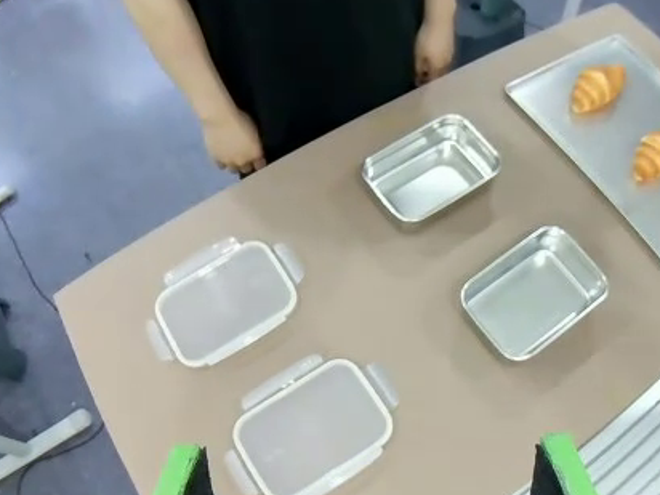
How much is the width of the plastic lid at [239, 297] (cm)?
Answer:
Probably around 18.9 cm.
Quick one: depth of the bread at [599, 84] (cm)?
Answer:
88.5 cm or so.
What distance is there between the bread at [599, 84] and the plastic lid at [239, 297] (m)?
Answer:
About 0.676 m, straight-line.
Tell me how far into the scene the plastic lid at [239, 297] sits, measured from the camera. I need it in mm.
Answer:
It's roughly 792 mm from the lens.
